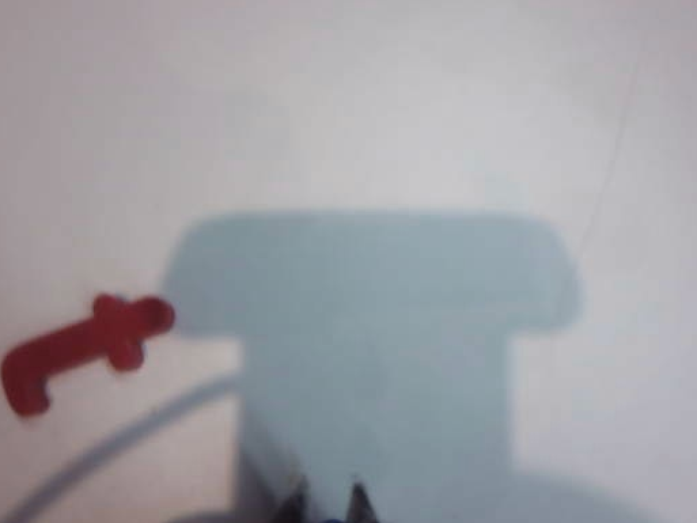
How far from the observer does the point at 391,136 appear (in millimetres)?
129

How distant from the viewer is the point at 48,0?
0.429 feet

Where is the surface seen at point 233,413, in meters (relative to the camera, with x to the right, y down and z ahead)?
(-0.022, 0.029, 0.120)

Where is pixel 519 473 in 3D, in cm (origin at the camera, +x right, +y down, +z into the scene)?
(3.4, 4.2, 12.0)

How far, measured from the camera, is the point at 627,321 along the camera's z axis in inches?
4.91

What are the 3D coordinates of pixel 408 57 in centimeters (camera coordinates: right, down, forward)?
(1.3, -4.4, 13.1)

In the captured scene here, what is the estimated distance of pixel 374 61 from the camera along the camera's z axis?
131 mm

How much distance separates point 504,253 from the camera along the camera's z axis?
12.6 centimetres

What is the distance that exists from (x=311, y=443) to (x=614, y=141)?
0.089 metres

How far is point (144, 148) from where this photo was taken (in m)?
0.127

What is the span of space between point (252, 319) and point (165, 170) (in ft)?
0.114

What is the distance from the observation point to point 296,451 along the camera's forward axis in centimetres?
12.0

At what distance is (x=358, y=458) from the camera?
120 mm

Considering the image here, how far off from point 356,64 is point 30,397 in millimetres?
90

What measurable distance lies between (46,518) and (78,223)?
55 millimetres

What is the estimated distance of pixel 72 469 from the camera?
11.8 centimetres

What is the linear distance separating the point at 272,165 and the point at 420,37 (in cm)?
4.2

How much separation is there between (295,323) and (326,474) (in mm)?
29
